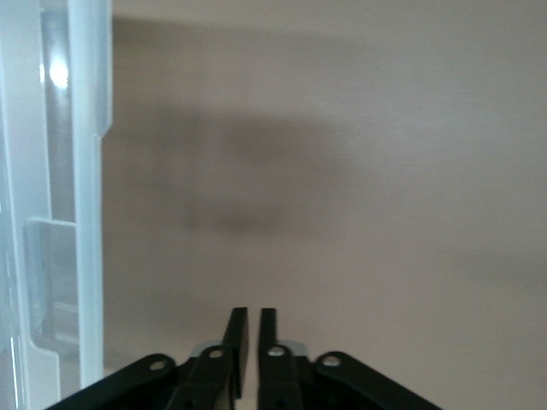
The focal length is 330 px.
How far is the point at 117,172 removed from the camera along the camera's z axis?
365 millimetres

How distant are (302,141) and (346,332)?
21.4cm

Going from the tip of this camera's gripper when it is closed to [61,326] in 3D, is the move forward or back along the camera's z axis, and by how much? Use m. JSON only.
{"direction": "forward", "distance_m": 0.048}

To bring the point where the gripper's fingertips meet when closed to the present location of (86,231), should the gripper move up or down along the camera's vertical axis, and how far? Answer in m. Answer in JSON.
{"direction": "up", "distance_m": 0.046}

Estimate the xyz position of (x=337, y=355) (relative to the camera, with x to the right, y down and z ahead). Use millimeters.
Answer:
(21, 50, 111)

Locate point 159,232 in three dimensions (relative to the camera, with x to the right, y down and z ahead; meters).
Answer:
(-0.131, 0.030, 0.373)

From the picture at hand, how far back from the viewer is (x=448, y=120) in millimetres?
303

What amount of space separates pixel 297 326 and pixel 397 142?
225 millimetres

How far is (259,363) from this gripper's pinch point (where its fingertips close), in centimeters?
5.2

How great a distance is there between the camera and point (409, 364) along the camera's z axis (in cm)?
36.3

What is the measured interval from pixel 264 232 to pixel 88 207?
7.93 inches

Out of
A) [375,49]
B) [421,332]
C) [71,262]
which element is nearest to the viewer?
[71,262]

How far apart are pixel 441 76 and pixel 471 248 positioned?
16.8 centimetres

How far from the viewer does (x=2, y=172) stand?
0.611ft

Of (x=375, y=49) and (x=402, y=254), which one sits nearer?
(x=375, y=49)

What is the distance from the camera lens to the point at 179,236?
0.370m

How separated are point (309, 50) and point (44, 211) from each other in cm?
25.2

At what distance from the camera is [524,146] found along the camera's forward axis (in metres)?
0.298

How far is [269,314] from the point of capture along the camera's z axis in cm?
15.2

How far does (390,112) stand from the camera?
0.309 m

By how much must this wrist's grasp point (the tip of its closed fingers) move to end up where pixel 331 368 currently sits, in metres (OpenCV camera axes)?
(0.029, -0.008, -0.058)

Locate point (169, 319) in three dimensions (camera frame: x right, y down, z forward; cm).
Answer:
(-12.8, 13.7, 39.7)

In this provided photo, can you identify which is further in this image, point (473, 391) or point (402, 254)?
point (473, 391)

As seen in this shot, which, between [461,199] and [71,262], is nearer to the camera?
[71,262]

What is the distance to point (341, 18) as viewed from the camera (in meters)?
0.298

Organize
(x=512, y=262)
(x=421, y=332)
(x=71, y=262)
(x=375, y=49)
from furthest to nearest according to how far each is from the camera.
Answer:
(x=421, y=332), (x=512, y=262), (x=375, y=49), (x=71, y=262)

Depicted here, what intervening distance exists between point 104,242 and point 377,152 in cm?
32.1
